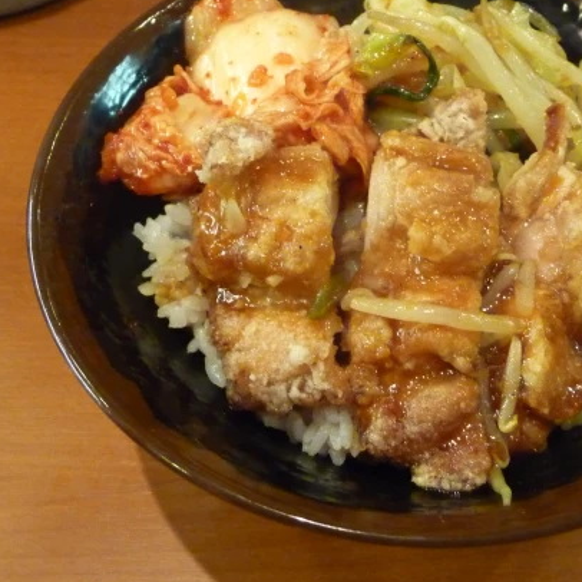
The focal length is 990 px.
Of the surface at (267, 22) and the fried chicken piece at (436, 270), the camera is closer to the fried chicken piece at (436, 270).
From the viewpoint of this photo, the surface at (326, 412) is 10.5 in away.
Measured from the camera, the surface at (509, 69) is 12.1 in away.
The Euclidean distance from the surface at (267, 22) to the fried chicken piece at (436, 270) measures 3.9 in.
